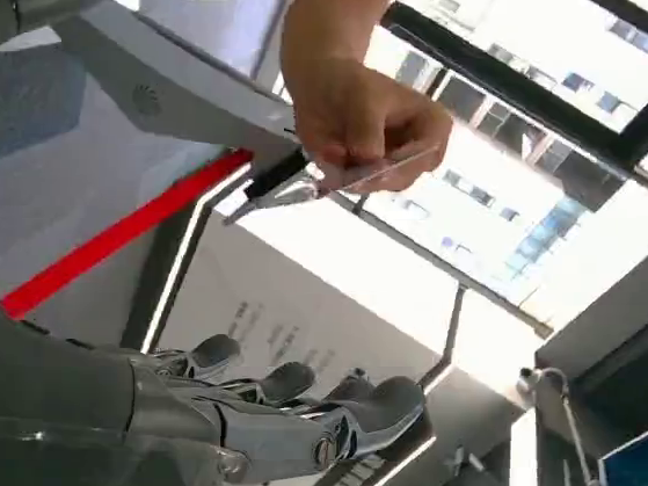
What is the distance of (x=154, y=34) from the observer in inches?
57.48

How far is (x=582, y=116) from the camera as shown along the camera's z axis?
3.148 m

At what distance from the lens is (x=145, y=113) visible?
1394mm

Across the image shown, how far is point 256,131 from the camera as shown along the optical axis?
4.282ft

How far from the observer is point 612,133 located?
10.290 feet

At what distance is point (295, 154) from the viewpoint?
1282mm
